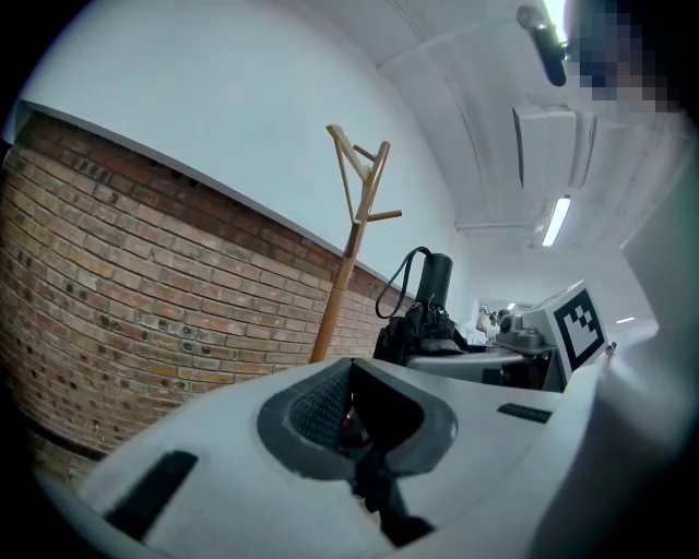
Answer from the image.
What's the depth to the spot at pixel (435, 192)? Estimated at 158.9 centimeters.
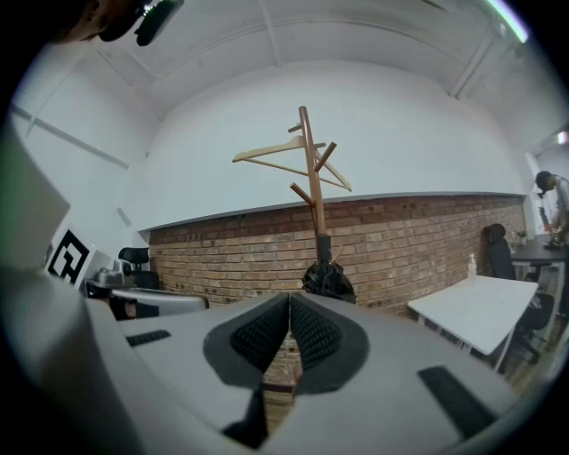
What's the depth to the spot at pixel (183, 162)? Estimated at 90.7 centimeters.
